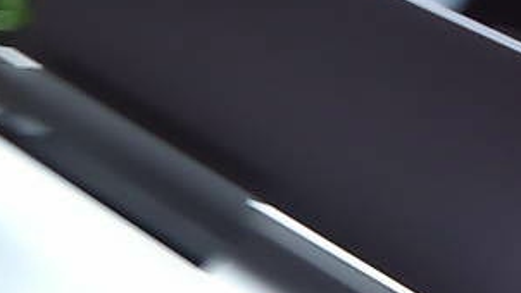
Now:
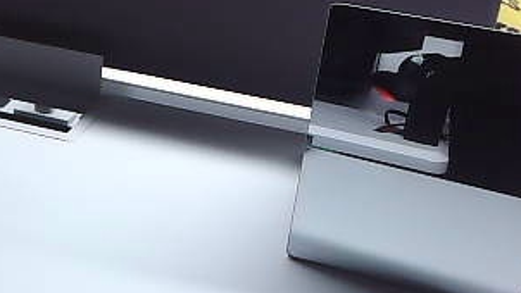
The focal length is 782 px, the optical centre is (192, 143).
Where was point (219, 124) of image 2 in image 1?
out of view
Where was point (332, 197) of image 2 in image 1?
out of view
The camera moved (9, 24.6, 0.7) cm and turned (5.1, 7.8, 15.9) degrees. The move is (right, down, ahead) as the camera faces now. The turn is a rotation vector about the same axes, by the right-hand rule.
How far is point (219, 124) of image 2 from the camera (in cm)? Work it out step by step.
Same point in image 1: out of view, so can't triangulate
Estimated depth ≈ 91.5 cm
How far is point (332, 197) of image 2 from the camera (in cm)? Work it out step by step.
Same point in image 1: out of view, so can't triangulate
Estimated depth ≈ 66.7 cm
